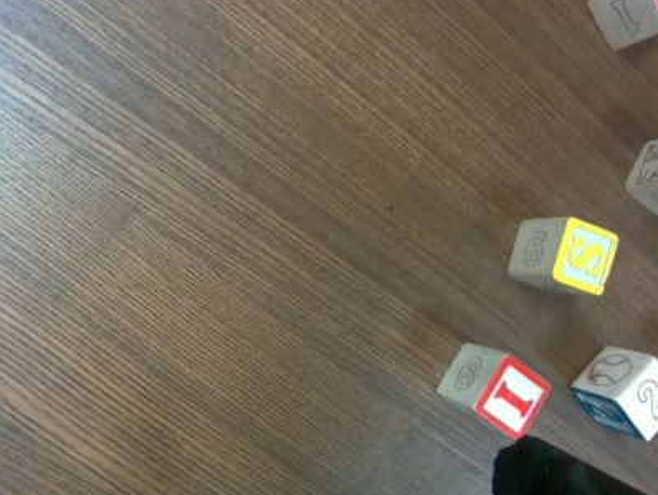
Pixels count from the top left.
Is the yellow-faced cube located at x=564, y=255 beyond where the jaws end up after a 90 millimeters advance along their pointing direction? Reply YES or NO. YES.
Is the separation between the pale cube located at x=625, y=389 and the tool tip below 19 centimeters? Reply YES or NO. NO.
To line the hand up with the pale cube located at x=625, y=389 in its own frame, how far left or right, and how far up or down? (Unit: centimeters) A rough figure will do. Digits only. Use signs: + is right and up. [+18, -9]
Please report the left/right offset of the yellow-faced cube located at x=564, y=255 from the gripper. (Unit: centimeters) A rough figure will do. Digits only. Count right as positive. +14
